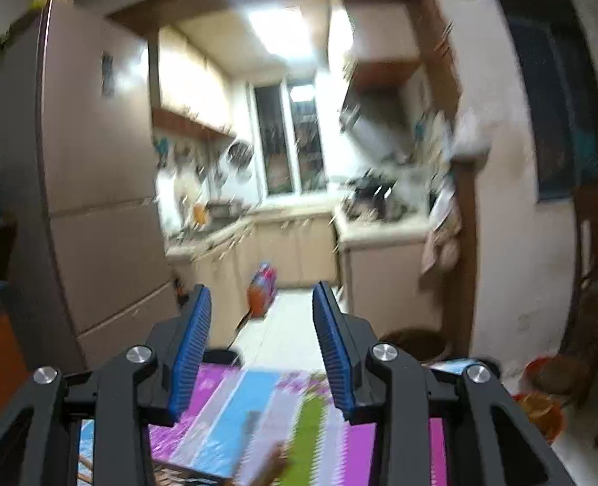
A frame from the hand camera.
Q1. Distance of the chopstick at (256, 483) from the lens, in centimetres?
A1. 19.4 cm.

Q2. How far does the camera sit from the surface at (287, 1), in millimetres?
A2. 1750 mm.

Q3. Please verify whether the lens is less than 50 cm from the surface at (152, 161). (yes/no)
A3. No.

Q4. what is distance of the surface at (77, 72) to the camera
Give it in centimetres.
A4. 71.7 cm.

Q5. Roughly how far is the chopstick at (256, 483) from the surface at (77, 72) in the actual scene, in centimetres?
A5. 109.6 cm.

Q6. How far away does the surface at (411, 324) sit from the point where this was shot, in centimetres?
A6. 164.8 cm.

